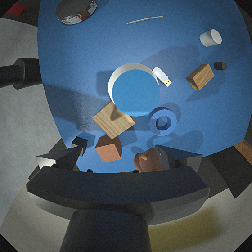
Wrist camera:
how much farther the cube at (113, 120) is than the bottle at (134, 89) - 99 millimetres
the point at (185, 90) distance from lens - 177 millimetres
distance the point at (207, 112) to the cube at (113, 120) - 219 millimetres
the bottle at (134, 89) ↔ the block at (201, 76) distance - 170 millimetres
